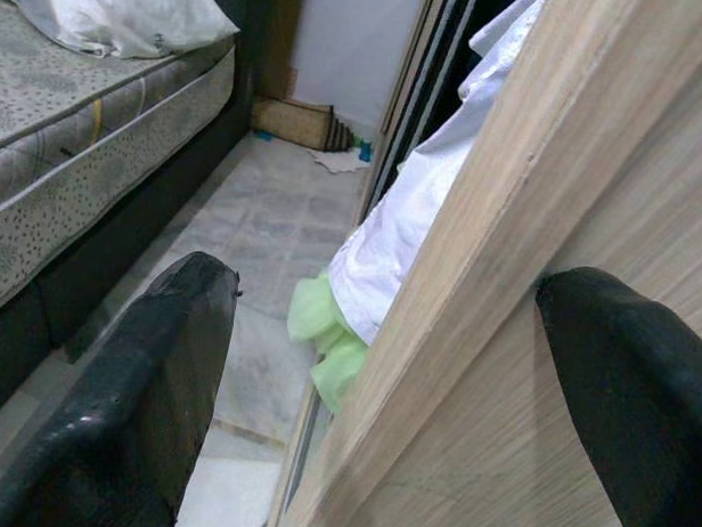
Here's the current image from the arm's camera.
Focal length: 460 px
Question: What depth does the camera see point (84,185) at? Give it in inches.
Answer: 30.3

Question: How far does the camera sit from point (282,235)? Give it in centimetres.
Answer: 124.1

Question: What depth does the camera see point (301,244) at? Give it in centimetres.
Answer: 123.6

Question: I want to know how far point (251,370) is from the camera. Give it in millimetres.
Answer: 930

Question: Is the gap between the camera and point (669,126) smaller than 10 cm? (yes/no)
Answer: yes

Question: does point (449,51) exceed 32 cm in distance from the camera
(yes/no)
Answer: yes

